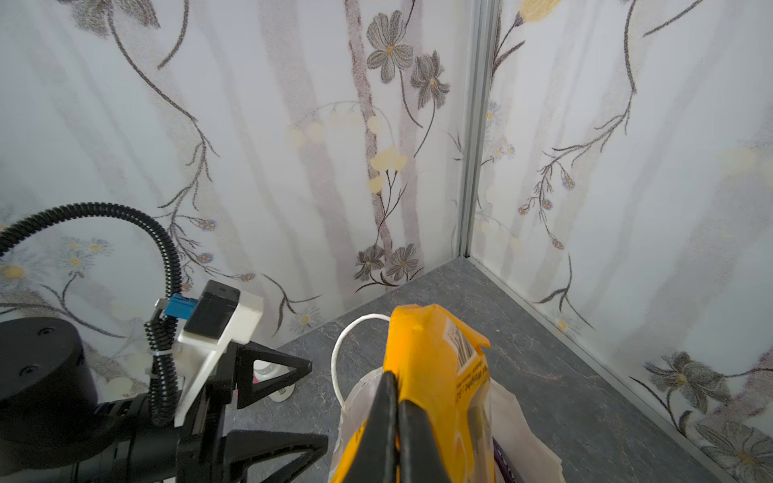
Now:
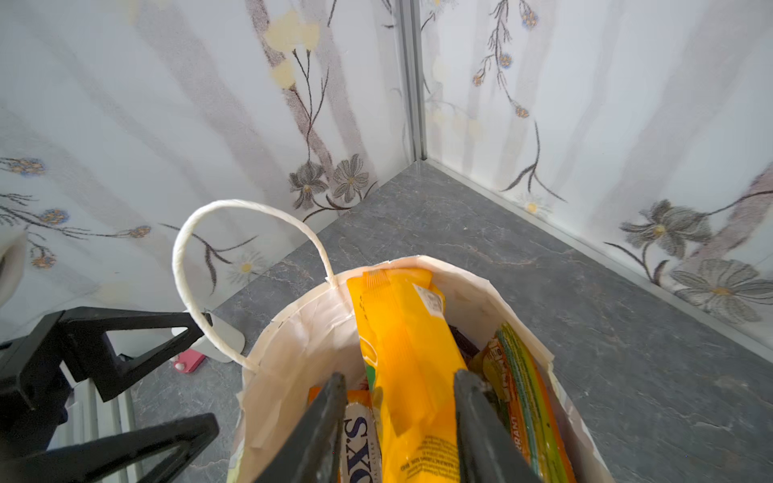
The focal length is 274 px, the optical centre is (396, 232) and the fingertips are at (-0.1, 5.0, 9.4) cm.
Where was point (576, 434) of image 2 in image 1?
out of view
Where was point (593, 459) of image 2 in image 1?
out of view
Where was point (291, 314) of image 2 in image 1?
[370, 378]
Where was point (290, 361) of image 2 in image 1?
[362, 413]
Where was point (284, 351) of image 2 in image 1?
[361, 405]
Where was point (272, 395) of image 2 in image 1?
[350, 433]
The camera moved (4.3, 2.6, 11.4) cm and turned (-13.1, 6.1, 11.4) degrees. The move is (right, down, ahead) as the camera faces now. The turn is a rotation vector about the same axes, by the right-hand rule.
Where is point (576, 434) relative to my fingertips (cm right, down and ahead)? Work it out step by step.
In image 1: out of view, so can't triangulate
Depth ≈ 14.8 cm
Right of the camera ≈ 9.7 cm
Down from the camera ≈ 10.3 cm
From the fingertips = (right, down, depth) - fingertips = (9.7, 10.3, 14.8) - (-0.1, 5.0, 9.4) = (9.8, 5.3, 5.4) cm
Between the fingers? no
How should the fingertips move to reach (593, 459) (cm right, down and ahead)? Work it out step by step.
In image 1: out of view, so can't triangulate
Depth ≈ 13.8 cm
Right of the camera ≈ 9.9 cm
Down from the camera ≈ 10.8 cm
From the fingertips = (right, down, depth) - fingertips = (9.9, 10.8, 13.8) - (-0.1, 5.0, 9.4) = (10.0, 5.8, 4.4) cm
Between the fingers? no
